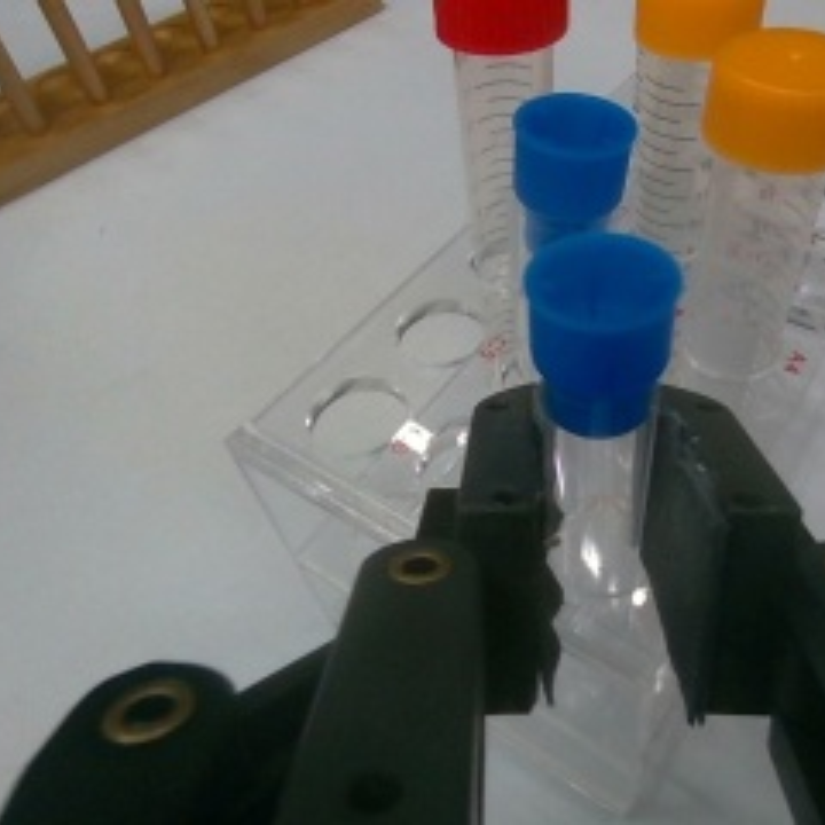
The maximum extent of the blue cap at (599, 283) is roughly 19 millimetres.
